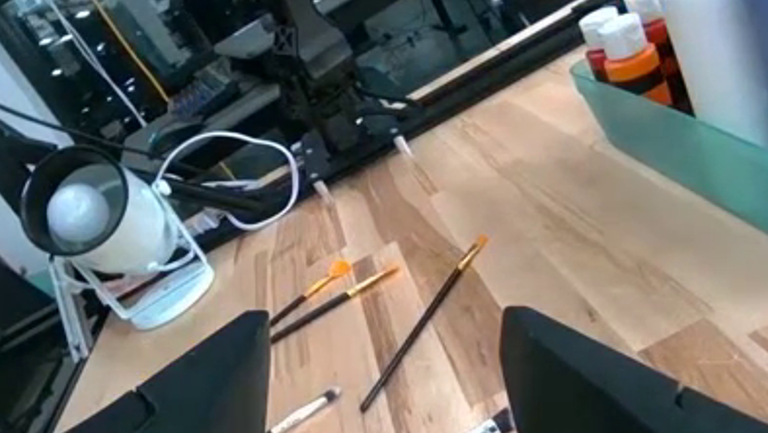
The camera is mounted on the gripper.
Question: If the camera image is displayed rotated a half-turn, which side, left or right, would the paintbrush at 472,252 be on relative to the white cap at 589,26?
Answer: Right.

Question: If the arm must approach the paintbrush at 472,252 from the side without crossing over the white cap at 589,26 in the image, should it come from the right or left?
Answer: Left.

